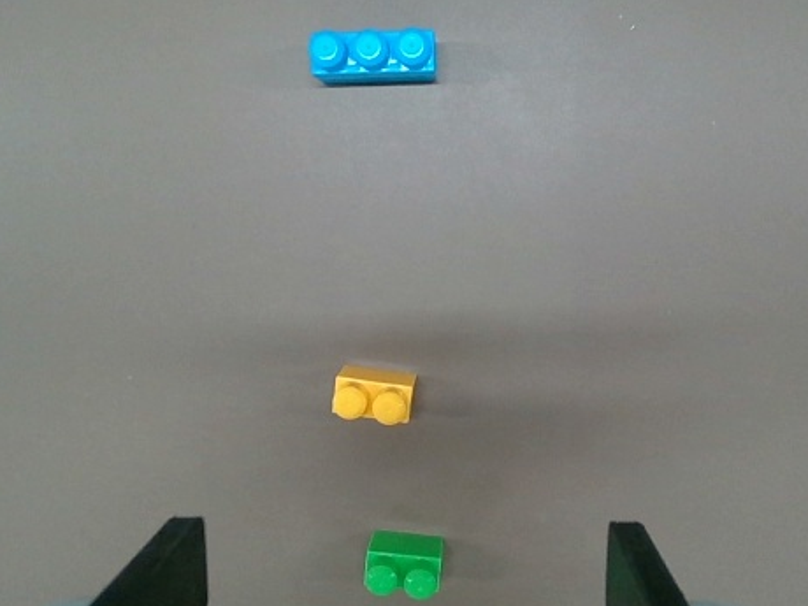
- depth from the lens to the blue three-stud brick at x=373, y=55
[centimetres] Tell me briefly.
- The blue three-stud brick at x=373, y=55 sits 51.0cm from the camera.
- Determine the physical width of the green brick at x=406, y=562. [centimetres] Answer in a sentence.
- The physical width of the green brick at x=406, y=562 comes out to 6.4cm.
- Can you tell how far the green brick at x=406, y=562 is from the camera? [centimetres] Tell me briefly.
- The depth of the green brick at x=406, y=562 is 56.4cm.
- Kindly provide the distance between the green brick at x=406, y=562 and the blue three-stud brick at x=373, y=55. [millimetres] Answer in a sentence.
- The actual distance between the green brick at x=406, y=562 and the blue three-stud brick at x=373, y=55 is close to 408mm.
